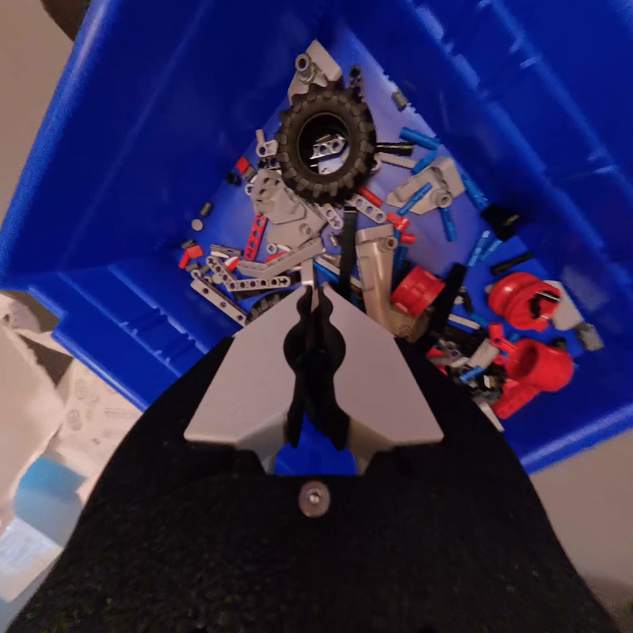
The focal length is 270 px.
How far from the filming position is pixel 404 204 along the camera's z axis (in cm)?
17.1

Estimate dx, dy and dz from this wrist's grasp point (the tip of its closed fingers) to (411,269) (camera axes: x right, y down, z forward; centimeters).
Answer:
(6.6, -1.9, 3.3)

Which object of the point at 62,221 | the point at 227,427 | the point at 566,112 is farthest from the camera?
the point at 62,221

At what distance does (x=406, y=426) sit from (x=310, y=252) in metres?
0.138

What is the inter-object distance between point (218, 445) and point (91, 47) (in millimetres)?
125

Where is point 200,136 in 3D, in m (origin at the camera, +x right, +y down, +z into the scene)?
(-0.060, -0.093, 0.138)

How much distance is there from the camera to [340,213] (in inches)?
7.12

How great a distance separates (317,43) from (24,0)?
193 millimetres

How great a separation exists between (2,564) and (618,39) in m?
0.711

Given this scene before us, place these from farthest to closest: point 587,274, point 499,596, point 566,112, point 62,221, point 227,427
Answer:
point 587,274
point 62,221
point 566,112
point 227,427
point 499,596

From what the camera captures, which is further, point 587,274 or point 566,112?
point 587,274

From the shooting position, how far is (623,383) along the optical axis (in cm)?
15.8

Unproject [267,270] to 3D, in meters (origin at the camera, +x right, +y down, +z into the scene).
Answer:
(-0.034, -0.031, 0.181)

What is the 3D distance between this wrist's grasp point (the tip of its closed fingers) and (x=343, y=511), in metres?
0.116

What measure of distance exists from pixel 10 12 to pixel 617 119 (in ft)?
1.085

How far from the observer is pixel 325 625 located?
37 millimetres

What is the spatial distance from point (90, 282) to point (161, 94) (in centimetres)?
10.2

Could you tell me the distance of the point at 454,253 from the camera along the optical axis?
0.586ft

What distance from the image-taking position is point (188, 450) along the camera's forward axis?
2.43 inches

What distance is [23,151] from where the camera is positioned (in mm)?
199

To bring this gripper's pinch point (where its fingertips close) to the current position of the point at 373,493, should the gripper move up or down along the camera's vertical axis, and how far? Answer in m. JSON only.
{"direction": "down", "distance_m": 0.048}

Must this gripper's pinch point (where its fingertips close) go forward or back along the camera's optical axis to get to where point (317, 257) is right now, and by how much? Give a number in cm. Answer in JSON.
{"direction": "forward", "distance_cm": 3.4}

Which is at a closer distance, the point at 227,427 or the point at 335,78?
the point at 227,427

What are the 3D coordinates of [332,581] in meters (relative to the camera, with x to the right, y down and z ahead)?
(0.002, 0.041, 0.041)

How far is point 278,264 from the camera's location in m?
0.180

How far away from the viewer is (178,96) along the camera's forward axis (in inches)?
4.46

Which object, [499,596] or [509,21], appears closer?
[499,596]
